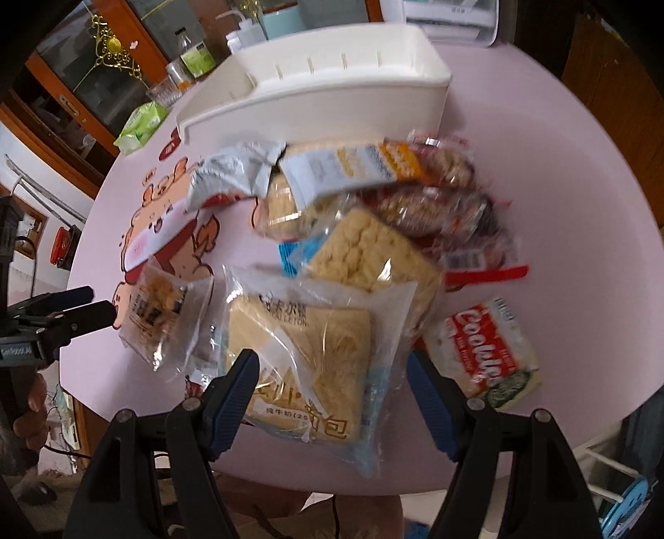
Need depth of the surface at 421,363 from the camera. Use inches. roughly 3.9in
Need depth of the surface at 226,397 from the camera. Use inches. roughly 3.1in
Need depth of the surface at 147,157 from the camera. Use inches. roughly 14.1in
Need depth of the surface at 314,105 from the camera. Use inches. roughly 7.5in
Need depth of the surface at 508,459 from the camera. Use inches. roughly 5.0in
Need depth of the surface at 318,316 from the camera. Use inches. roughly 5.6in
